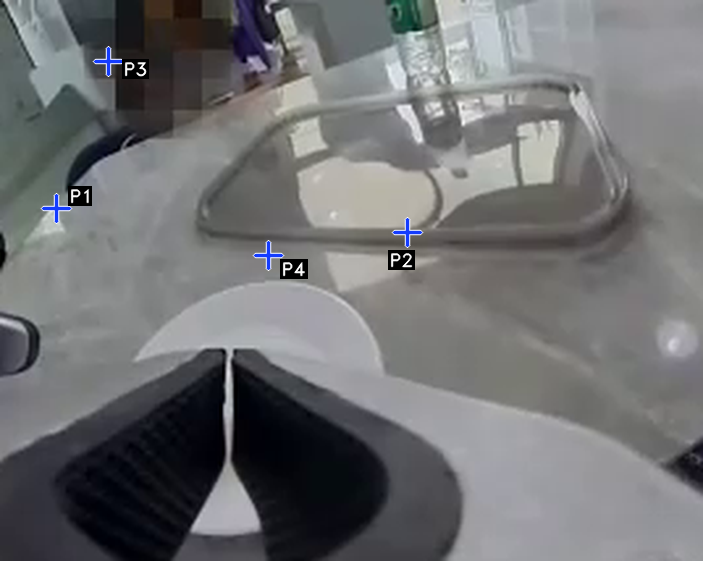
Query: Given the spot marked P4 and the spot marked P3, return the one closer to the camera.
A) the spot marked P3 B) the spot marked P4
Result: B
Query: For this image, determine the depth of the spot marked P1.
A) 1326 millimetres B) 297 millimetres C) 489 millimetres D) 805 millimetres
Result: C
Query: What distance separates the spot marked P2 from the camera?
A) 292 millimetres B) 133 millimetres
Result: A
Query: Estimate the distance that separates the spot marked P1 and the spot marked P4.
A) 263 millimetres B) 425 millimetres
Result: B
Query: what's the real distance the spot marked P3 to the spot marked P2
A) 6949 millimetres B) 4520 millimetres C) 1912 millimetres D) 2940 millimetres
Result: D
